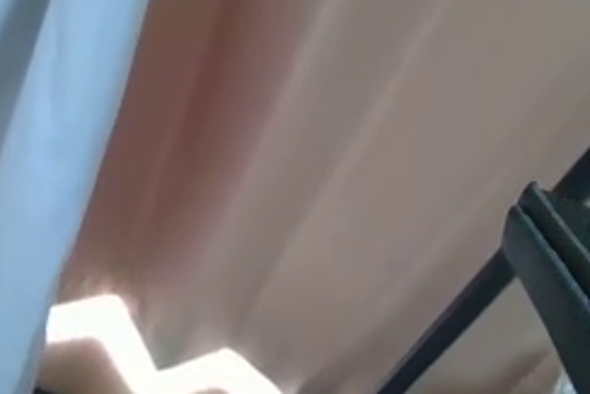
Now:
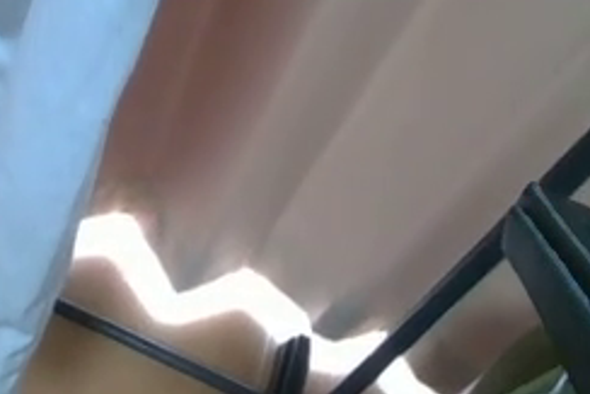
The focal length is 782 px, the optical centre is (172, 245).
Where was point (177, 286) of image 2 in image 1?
[159, 364]
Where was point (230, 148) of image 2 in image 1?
[200, 247]
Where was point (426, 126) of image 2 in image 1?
[377, 226]
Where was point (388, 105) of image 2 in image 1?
[340, 208]
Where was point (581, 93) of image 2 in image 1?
[513, 196]
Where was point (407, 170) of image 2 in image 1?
[363, 264]
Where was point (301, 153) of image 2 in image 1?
[265, 250]
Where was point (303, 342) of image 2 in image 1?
out of view
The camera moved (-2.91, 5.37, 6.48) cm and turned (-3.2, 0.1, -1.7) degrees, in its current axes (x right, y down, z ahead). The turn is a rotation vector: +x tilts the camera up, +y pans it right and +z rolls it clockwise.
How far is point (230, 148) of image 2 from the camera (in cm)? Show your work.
Same point in image 1: (200, 247)
Lens distortion: small
With the camera's turn undone = (200, 247) rotated by (3.2, -0.1, 1.7) degrees = (199, 204)
Parallax in y = 204 − 148 = 56 px
Pixels from centre = 204 − 245 = -41 px
Depth = (focal length × move down − pixels from centre × move ahead) / parallax = (782 × 5.37 − (-41) × 6.48) / 56 = (4199.34 − (-265.68)) / 56 = 4465.02 / 56 = 79.7 cm
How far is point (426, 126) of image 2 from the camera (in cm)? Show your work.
Same point in image 1: (377, 226)
Lens distortion: small
With the camera's turn undone = (377, 226) rotated by (3.2, -0.1, 1.7) degrees = (377, 188)
Parallax in y = 188 − 126 = 62 px
Pixels from centre = 188 − 245 = -57 px
Depth = (focal length × move down − pixels from centre × move ahead) / parallax = (782 × 5.37 − (-57) × 6.48) / 62 = (4199.34 − (-369.36)) / 62 = 4568.7 / 62 = 73.7 cm
